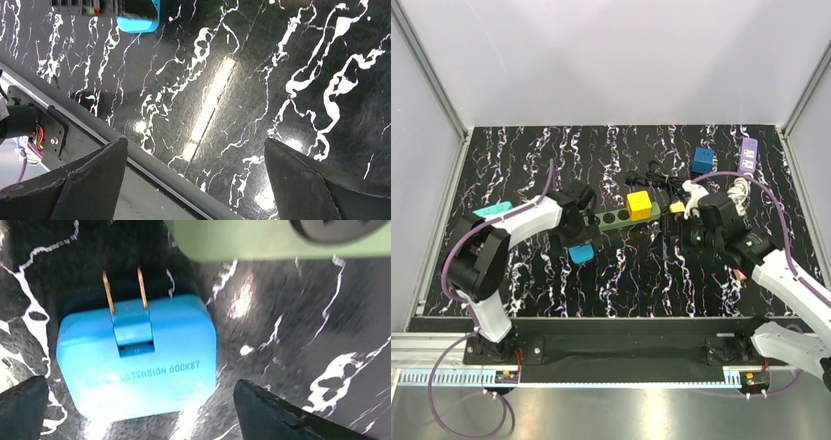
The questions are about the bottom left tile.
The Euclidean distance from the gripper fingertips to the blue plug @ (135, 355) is 2.0 centimeters.
